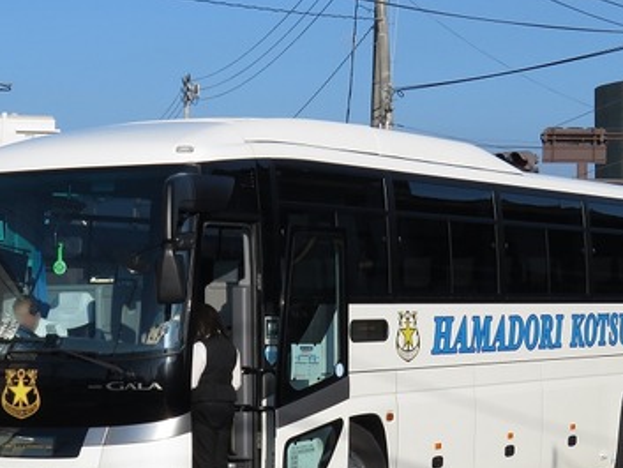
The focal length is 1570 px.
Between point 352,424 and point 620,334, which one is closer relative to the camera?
point 352,424

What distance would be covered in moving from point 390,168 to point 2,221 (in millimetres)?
3671

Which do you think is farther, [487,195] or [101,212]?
[487,195]

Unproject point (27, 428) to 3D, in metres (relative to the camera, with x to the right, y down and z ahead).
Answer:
(-2.13, 1.45, 11.82)

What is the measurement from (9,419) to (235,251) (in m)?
2.18

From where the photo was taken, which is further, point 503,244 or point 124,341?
point 503,244

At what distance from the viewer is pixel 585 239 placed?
17.4 meters

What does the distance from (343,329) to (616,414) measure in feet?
19.2

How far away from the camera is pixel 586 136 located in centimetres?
4668

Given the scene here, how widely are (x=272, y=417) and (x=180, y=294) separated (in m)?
1.66

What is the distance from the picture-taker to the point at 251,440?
12.3 meters

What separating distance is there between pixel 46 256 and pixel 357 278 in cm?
284

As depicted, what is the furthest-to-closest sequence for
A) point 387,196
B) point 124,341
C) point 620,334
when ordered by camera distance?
point 620,334 > point 387,196 > point 124,341

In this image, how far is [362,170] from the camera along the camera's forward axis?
13892 mm

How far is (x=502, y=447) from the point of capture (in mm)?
15600

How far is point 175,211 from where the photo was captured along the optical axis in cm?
1150

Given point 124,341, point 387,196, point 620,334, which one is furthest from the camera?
point 620,334

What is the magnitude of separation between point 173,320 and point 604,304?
7.36 metres

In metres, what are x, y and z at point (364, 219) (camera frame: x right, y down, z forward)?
(0.47, -0.12, 13.77)

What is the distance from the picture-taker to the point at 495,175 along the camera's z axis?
1604 cm

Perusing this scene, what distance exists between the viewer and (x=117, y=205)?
12.1m

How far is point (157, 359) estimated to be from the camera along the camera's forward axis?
456 inches

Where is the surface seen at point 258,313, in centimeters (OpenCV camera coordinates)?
(-42, 63, 1246)
